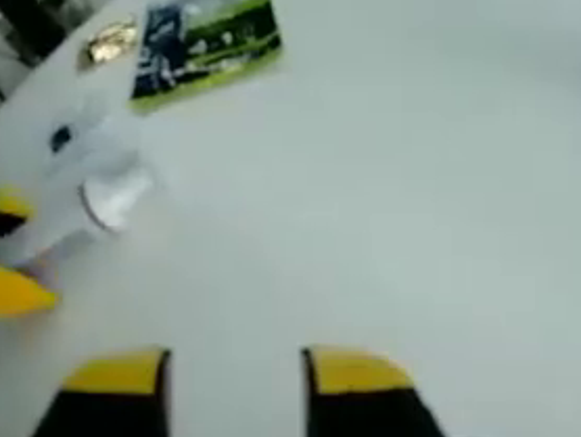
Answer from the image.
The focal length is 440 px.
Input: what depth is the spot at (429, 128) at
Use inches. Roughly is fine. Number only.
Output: 9
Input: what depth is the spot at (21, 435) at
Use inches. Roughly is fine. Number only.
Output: 7
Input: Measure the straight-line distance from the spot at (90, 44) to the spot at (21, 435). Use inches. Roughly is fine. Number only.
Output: 14
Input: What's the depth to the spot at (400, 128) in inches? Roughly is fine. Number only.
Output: 9
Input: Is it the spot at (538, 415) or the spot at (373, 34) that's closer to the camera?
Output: spot at (538, 415)
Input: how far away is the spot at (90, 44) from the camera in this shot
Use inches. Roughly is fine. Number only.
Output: 14
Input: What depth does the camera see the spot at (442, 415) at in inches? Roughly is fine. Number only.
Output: 6
